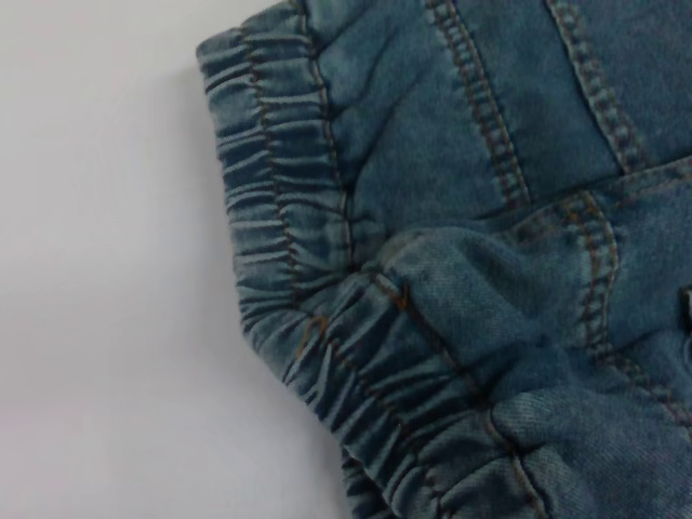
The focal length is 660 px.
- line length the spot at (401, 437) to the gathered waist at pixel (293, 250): 74 millimeters
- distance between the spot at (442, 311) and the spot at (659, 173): 90 millimeters
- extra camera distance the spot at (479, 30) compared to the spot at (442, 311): 38 millimeters
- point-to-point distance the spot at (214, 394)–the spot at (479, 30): 163 millimeters
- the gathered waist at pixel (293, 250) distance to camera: 233 millimeters
